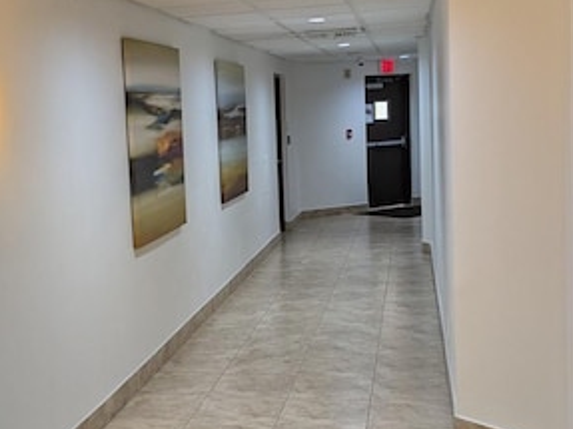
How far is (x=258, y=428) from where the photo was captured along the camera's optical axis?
4.67 m

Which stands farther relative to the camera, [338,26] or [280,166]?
[280,166]

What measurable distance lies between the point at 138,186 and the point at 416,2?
2.53 m

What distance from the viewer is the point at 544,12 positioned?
12.5ft

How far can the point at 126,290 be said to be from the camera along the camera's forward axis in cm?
504

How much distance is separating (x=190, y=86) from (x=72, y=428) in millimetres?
3287

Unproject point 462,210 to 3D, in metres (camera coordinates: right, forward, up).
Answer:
(0.80, 4.21, 0.02)

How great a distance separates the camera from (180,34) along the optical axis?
21.4ft

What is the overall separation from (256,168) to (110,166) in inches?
190

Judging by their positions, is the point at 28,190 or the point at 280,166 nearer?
the point at 28,190

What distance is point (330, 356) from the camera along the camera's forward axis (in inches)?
236

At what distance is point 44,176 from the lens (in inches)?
154

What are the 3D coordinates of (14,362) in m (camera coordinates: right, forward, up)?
(-1.15, 3.58, -0.63)

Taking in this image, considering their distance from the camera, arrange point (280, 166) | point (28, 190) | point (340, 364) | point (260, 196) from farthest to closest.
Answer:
point (280, 166), point (260, 196), point (340, 364), point (28, 190)

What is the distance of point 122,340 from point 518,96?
2.50 m

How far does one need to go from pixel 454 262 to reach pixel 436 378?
1.39 meters

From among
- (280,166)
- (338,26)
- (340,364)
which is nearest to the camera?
(340,364)

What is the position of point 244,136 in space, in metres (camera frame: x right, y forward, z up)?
(-0.42, 8.70, 0.77)

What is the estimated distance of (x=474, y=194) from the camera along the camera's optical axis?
4.17 m

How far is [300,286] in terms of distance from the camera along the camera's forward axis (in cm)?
831

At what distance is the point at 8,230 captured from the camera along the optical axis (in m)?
3.54

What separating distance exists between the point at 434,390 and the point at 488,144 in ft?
5.81

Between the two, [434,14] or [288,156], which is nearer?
[434,14]
